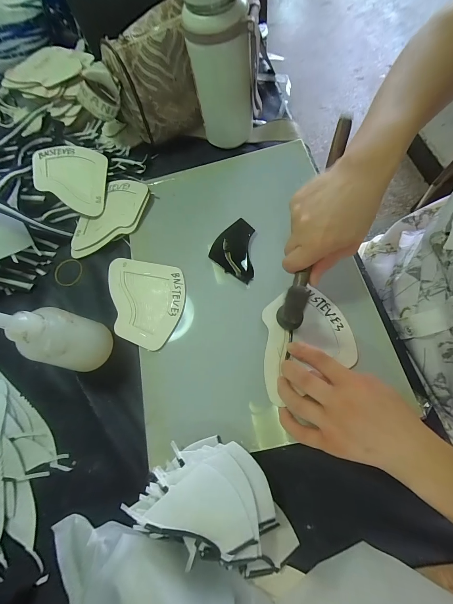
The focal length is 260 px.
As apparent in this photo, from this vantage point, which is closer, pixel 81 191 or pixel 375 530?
pixel 375 530

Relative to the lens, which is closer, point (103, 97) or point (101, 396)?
point (101, 396)

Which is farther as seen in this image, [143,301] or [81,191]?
[81,191]

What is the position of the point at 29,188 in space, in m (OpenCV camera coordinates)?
(-0.314, -0.181, 0.419)

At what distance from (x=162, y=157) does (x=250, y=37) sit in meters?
0.206

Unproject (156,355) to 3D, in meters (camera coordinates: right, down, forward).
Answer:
(-0.086, 0.066, 0.323)

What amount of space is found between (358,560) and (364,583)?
16mm

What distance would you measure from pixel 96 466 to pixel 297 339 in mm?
275

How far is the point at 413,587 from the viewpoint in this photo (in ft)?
0.637

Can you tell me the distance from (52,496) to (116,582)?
0.133 metres

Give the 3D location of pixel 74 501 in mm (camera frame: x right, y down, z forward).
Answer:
(-169, 222, 292)

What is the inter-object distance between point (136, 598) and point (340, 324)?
304 millimetres

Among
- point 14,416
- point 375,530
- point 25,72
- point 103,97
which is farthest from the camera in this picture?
point 25,72

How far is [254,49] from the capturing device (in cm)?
33.8

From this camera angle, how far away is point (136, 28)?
0.365 m

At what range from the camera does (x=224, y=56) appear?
333 mm

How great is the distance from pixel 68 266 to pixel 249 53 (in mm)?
388

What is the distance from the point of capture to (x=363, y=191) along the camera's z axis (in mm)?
247

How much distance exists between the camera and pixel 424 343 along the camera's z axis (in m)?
0.292

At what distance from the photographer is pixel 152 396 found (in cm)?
31.0

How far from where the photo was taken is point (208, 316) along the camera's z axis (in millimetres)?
335

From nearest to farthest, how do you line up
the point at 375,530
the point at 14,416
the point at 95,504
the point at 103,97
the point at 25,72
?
the point at 375,530 < the point at 95,504 < the point at 14,416 < the point at 103,97 < the point at 25,72

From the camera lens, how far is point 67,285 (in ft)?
1.290
